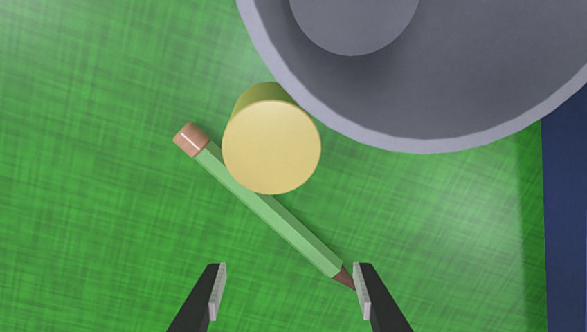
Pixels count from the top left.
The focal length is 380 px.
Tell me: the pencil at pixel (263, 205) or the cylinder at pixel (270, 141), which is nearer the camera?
the cylinder
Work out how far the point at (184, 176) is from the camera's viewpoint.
16.1 centimeters
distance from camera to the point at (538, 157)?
17.0 centimeters
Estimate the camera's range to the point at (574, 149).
14.9 centimeters
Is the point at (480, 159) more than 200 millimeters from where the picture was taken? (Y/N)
N
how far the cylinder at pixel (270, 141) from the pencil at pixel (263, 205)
4.9 centimeters
